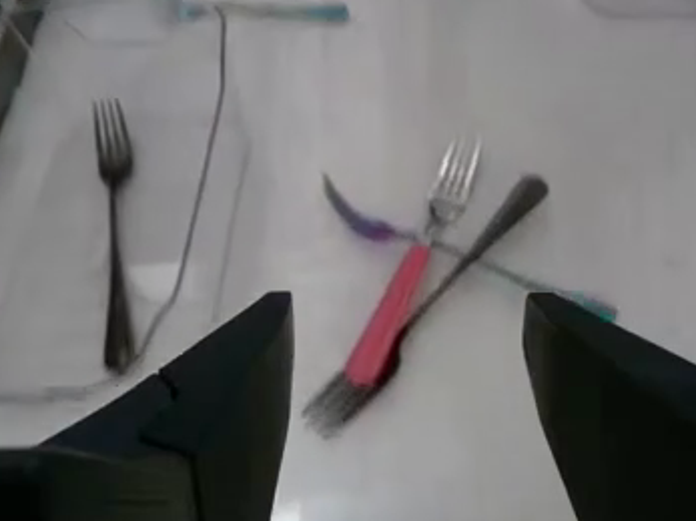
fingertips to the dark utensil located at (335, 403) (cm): 1.9 left; 19.1 down; 23.5 forward
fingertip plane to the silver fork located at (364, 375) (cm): 22.0
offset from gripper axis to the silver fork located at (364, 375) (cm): 0.2 left; 16.1 down
